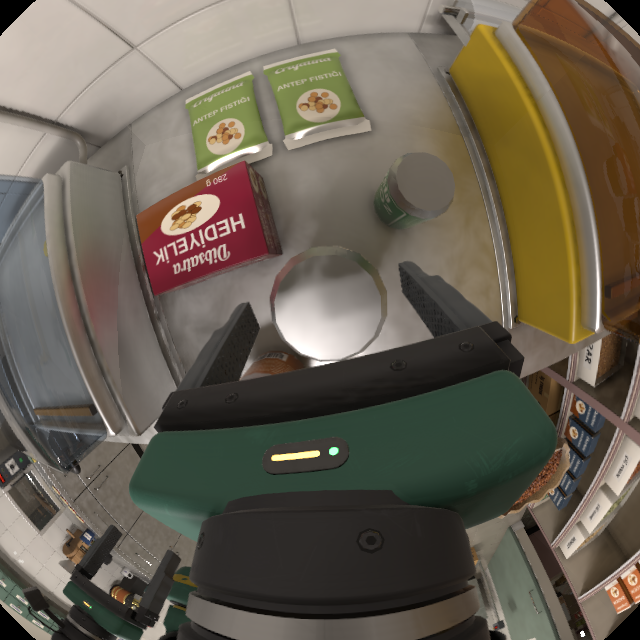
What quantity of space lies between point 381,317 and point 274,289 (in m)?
0.081

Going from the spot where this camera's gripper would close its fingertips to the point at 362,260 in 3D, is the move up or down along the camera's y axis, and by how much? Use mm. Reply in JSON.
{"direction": "up", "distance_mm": 25}

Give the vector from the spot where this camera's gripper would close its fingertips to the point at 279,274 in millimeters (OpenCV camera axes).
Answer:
(-34, -17, 1)

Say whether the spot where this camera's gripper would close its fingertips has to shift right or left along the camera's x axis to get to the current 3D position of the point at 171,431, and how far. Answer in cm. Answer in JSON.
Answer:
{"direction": "left", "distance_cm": 5.1}

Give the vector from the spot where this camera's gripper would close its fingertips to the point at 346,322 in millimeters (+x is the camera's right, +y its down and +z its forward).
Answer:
(15, 19, -4)

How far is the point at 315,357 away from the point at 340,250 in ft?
0.261

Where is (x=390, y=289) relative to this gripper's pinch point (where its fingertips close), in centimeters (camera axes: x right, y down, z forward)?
(8.6, -2.2, 13.6)

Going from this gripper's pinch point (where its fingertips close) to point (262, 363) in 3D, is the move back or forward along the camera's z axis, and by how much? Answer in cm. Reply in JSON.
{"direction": "forward", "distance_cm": 11.9}

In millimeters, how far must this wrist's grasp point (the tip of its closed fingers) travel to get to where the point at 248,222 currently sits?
129

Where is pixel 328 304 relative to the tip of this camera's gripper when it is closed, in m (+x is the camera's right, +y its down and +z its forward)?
(0.002, 0.006, -0.006)

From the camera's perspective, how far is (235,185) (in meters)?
0.236

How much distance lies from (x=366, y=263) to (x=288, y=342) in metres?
0.082

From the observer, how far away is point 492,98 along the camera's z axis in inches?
7.00

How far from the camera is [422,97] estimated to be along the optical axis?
0.248 metres

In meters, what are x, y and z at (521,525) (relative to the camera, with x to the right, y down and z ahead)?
(2.244, 2.289, 1.569)

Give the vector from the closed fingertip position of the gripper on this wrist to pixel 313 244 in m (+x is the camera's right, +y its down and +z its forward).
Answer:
(-0.012, -0.078, 0.129)

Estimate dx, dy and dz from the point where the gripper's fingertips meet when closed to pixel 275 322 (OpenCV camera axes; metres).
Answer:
(-0.037, 0.019, 0.006)

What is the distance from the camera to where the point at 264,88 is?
260mm

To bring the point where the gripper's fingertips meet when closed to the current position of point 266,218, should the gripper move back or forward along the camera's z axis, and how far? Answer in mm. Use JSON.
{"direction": "forward", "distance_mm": 87}

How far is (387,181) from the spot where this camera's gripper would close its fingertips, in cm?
11.8
